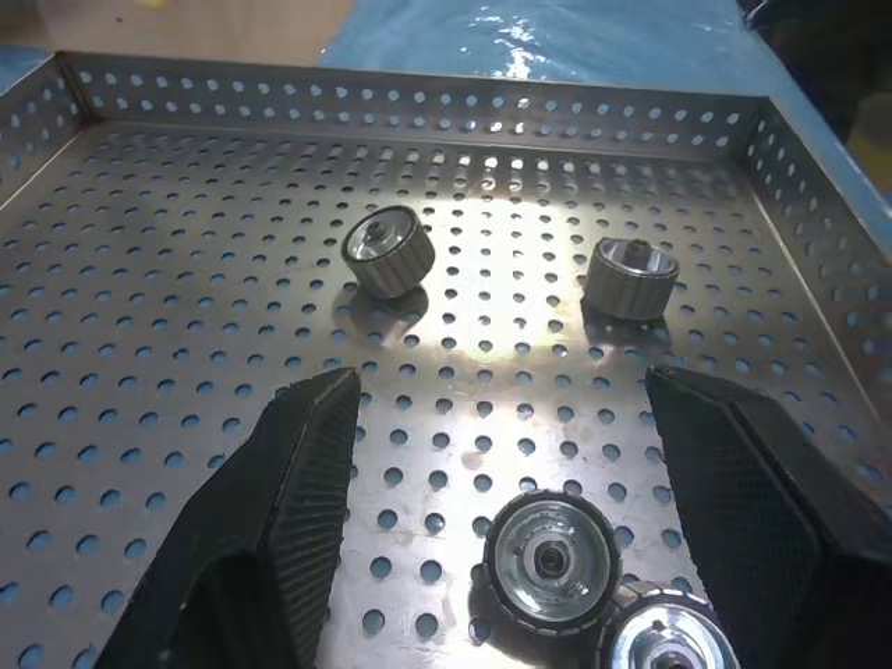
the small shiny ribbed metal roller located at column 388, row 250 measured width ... 3 centimeters
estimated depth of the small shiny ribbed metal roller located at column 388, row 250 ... 22 centimeters
